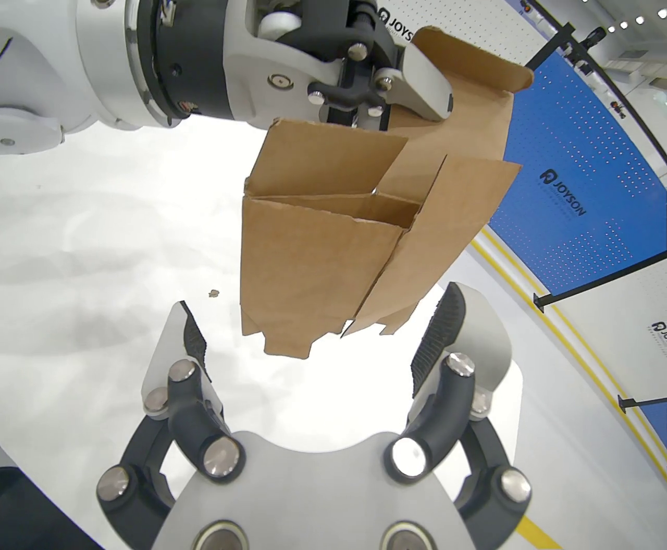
Q: Can you tell if the small crumb seen at x=211, y=293 is closer to the camera than the spot at x=590, y=259?
A: Yep
Q: Give me the direct distance from the small crumb seen at x=211, y=293 to the spot at x=143, y=29.
A: 0.280 meters
Q: Distance to the spot at x=175, y=201 exceeds distance to the spot at x=143, y=29 by how much?
A: Roughly 0.262 meters.
